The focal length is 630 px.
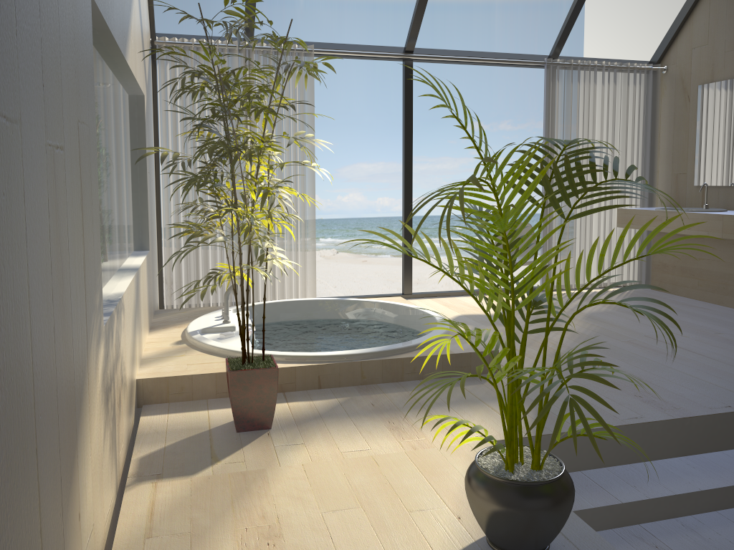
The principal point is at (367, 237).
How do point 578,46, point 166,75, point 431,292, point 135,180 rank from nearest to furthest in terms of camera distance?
point 135,180 < point 166,75 < point 431,292 < point 578,46

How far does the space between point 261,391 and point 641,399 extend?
5.78 feet

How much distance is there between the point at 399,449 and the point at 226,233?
9.84ft

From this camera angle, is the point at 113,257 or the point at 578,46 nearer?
the point at 113,257

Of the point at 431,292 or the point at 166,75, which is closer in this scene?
the point at 166,75

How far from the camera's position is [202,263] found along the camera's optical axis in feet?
16.3

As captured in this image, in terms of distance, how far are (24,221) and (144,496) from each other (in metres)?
1.36

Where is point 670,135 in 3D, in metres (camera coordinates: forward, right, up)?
(5.88, 2.81, 0.94)

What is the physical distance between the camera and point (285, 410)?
283 centimetres

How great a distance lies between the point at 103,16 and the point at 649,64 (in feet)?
17.2

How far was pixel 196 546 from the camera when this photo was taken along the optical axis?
5.83 ft

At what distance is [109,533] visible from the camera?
74.8 inches

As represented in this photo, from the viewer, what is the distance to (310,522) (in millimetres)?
1903

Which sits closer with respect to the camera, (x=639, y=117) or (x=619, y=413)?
(x=619, y=413)

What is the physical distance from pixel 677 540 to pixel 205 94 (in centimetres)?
250

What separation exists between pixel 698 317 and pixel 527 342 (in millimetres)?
1633

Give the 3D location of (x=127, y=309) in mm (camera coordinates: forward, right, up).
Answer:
(2608, -983, -299)

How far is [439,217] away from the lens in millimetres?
16061

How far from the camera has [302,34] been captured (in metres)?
15.3

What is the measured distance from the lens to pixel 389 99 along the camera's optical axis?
51.6 ft

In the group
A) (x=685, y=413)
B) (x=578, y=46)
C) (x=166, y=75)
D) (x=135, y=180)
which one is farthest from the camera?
(x=578, y=46)

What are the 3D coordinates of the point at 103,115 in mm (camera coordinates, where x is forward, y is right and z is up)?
(2384, -990, 456)

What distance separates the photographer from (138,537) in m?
1.82
